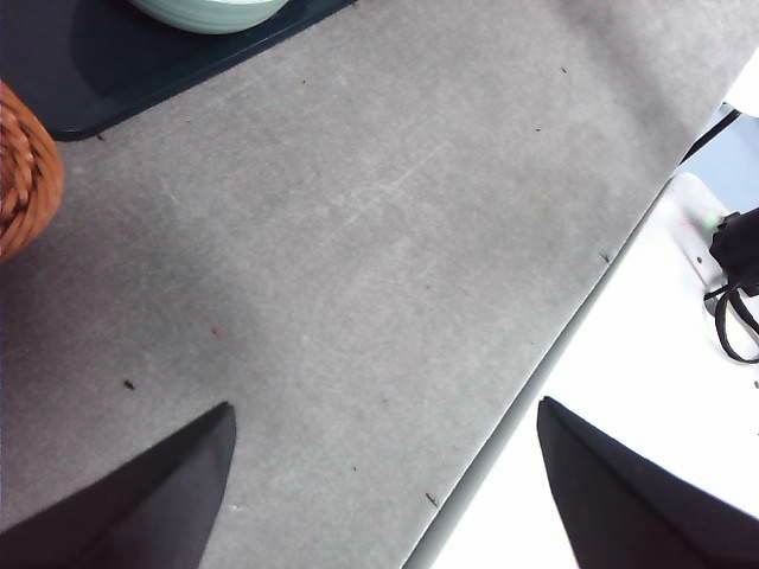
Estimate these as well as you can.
Input: Should the hand be moved left or right to match up with the pale green bowl at (x=209, y=20)?
Output: left
Input: How far forward of the tool tip is the pale green bowl at (x=209, y=20), along the tool axis? (in inches) Digits only.
Output: 7.5
Input: Is moving up or moving down in the wrist cam view what aims the gripper at the pale green bowl at (x=209, y=20)?
Output: up
